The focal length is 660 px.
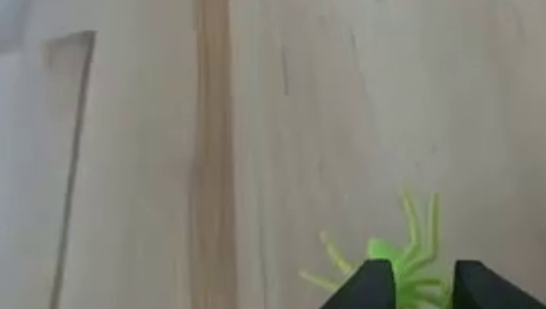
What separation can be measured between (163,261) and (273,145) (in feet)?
0.126

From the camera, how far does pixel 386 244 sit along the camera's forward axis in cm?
13.8

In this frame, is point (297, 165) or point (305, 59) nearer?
point (297, 165)

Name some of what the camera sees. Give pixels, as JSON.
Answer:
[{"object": "yellow-green spider", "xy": [400, 275]}]

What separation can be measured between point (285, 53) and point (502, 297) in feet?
0.373

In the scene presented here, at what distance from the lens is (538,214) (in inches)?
5.25

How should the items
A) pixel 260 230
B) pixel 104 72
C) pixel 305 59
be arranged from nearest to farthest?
pixel 260 230 < pixel 305 59 < pixel 104 72

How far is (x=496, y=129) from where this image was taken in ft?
0.490

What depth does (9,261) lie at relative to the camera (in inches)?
6.72

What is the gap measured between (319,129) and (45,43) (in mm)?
103

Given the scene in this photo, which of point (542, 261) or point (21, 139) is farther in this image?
point (21, 139)

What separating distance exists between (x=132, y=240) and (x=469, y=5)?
0.107 m

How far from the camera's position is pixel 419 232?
0.459 ft

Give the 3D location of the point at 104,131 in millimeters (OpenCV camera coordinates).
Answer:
(-45, -6, 188)

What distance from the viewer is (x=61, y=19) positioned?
0.225 m

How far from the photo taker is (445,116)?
0.156 metres

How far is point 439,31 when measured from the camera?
0.173 m

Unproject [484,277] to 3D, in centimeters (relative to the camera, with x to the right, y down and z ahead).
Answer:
(3.2, 1.8, 9.4)
